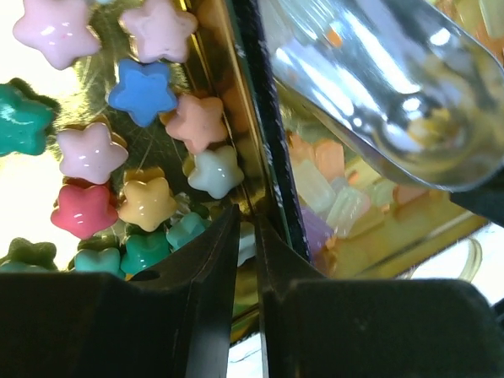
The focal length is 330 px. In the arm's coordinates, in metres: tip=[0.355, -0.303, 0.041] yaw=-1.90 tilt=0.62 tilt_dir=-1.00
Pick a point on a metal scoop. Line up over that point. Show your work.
Metal scoop: at (394, 78)
Where the gripper would land: (243, 221)
Offset right in the picture ≈ 0.049 m
Offset up in the picture ≈ 0.063 m
Picture right, in the arm's axes = (cos(yaw), sin(yaw)) = (cos(-1.90), sin(-1.90)) = (-0.323, -0.946)
Picture up, in the arm's axes = (-sin(yaw), cos(yaw)) = (0.946, -0.323)
Move = offset right · picture right + offset up · picture up = 0.049 · (-0.323, -0.946) + 0.063 · (0.946, -0.323) = (0.044, -0.067) m
New position = tip + move = (0.355, -0.303) + (0.044, -0.067) = (0.399, -0.370) m
Distance to move = √(0.044² + (-0.067)²) = 0.080 m
Lined up before moving (within 0.02 m)? 0.080 ≥ 0.02, so no
